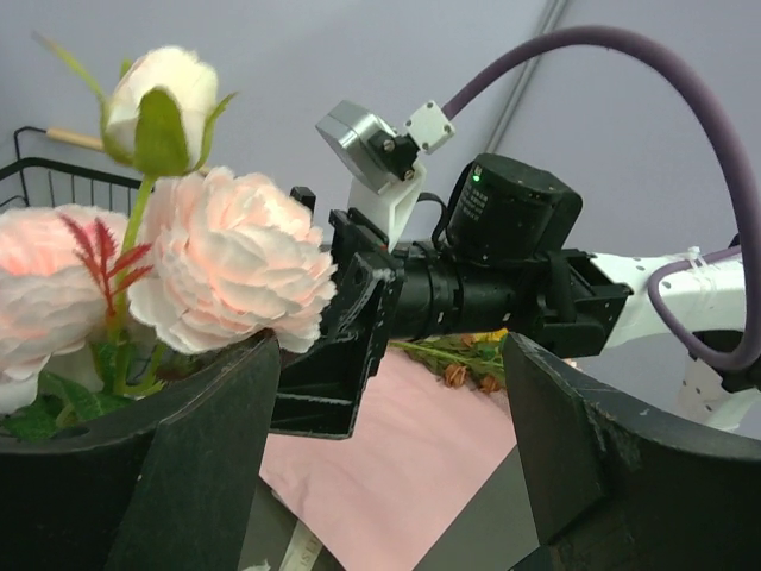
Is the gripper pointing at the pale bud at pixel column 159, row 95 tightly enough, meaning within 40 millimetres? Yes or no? No.
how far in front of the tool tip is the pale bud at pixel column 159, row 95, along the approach Around 0.020 metres forward.
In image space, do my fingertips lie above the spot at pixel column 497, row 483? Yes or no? Yes.
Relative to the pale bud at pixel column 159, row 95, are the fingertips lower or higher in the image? In the image, the fingertips appear lower than the pale bud at pixel column 159, row 95.
